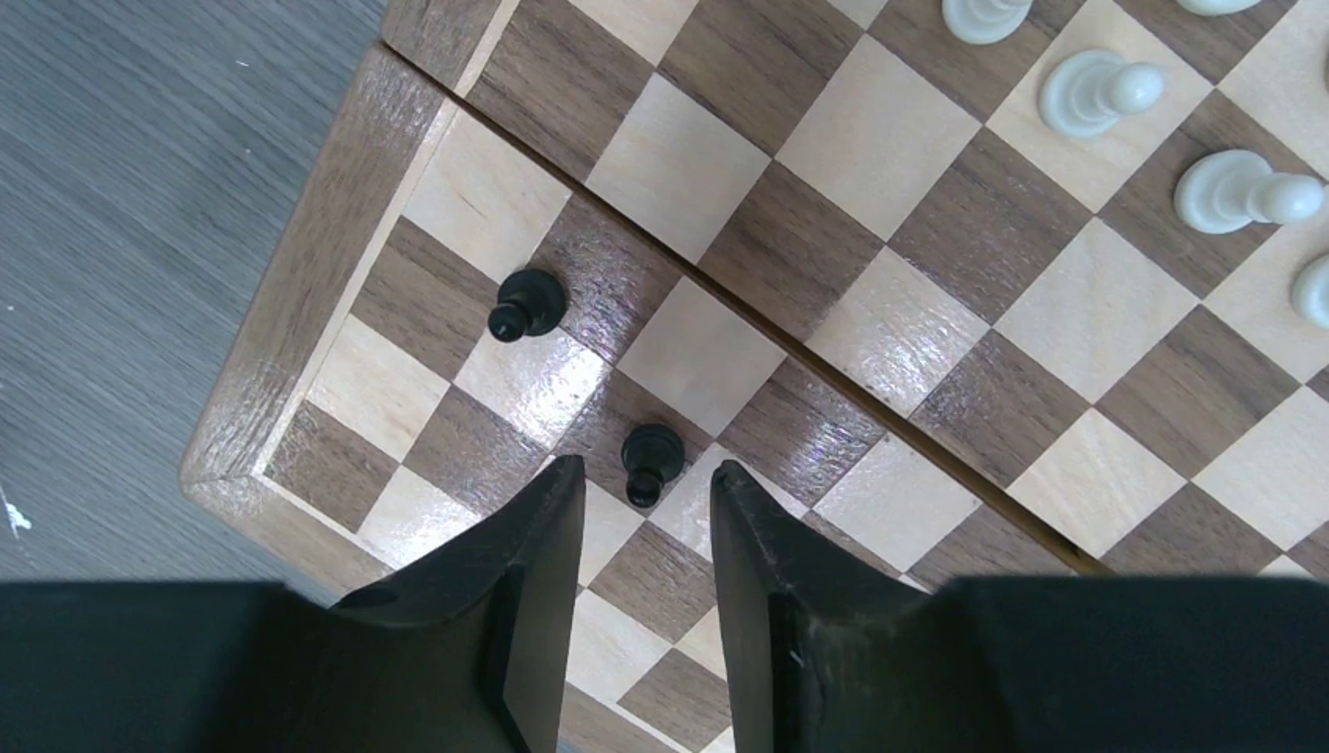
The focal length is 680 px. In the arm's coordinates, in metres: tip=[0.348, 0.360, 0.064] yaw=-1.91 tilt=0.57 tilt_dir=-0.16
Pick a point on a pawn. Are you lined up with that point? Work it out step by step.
Pawn: at (1234, 195)
Where the gripper would land: (651, 439)
Error right in the image ≈ 0.112 m
Error up in the image ≈ 0.059 m
Image right, in the arm's axes = (cos(yaw), sin(yaw)) = (cos(-1.91), sin(-1.91)) = (-0.333, -0.943)
Image up, in the arm's axes = (-sin(yaw), cos(yaw)) = (0.943, -0.333)
Move = error right · image right + error up · image up = 0.112 · (-0.333, -0.943) + 0.059 · (0.943, -0.333) = (0.018, -0.125) m
New position = tip + move = (0.348, 0.360) + (0.018, -0.125) = (0.366, 0.235) m
Distance to move = √(0.018² + (-0.125)²) = 0.126 m
Lined up (within 0.02 m)? 0.126 ≥ 0.02, so no
